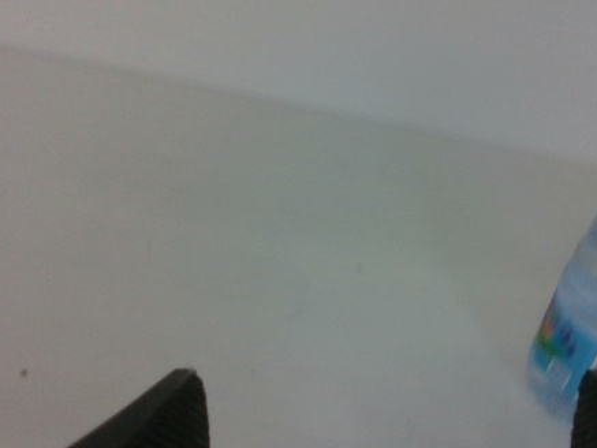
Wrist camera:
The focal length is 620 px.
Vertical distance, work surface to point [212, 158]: 0.0 cm
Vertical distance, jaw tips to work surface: 13.9 cm
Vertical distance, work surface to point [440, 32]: 8.3 cm
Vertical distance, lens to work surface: 23.3 cm
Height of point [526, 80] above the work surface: 5.8 cm
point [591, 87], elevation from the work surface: 6.2 cm
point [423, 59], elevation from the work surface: 5.8 cm
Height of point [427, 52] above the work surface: 6.4 cm
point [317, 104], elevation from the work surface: 0.0 cm
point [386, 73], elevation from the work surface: 4.0 cm
